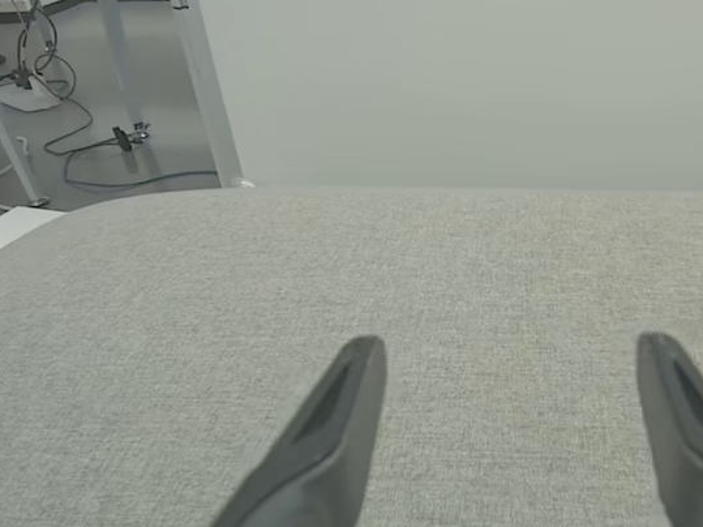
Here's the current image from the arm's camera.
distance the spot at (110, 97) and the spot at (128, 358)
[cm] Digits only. 180.1
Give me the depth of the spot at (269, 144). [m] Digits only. 0.722
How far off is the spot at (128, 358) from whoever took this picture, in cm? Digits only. 30.2
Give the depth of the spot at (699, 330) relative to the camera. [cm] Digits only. 25.2
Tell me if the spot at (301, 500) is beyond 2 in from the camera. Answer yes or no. Yes
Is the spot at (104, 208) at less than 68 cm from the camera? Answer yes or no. Yes
